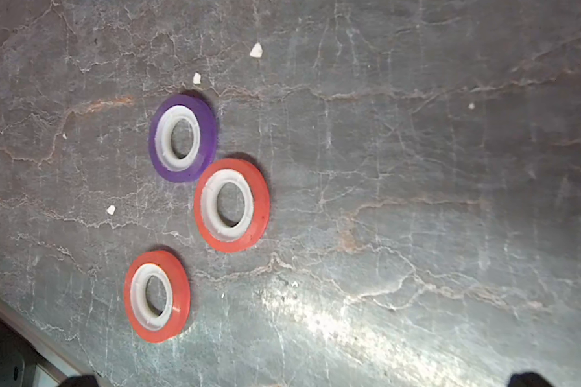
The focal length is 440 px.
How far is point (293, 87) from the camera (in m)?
0.25
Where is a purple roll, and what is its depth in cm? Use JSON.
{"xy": [183, 108], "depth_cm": 28.2}
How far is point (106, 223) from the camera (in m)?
0.32
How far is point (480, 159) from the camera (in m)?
0.20
